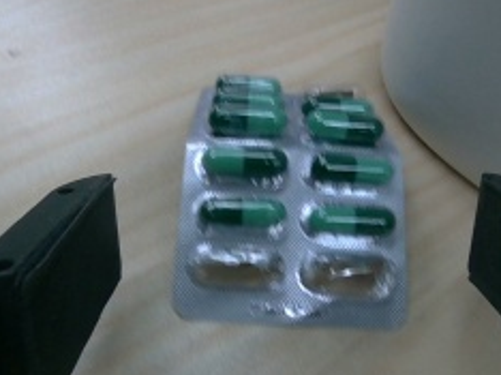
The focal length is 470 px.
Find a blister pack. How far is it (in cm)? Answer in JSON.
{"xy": [292, 260], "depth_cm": 11.4}
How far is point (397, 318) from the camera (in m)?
0.117
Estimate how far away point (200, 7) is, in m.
0.189
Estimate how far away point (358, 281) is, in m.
0.115
